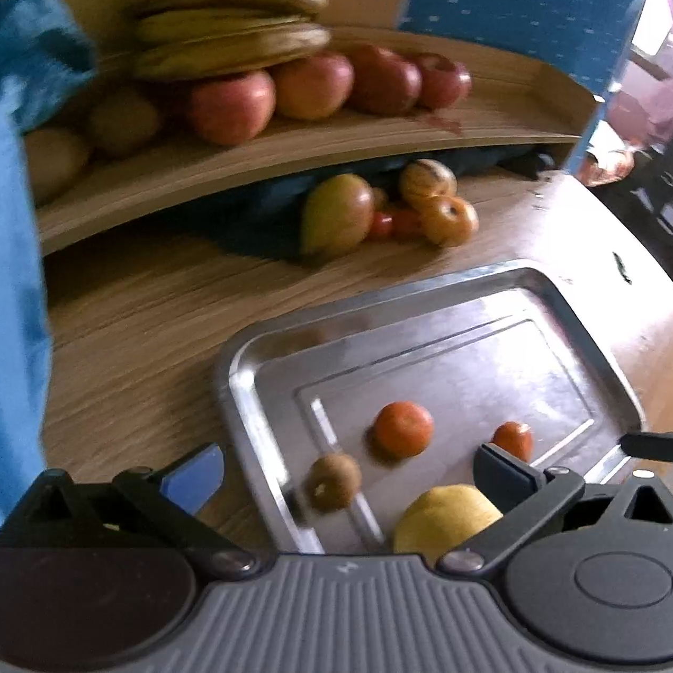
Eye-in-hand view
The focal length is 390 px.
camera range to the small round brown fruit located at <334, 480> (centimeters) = 18.8
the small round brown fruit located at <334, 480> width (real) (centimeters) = 2.8
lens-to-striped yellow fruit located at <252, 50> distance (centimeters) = 18.3
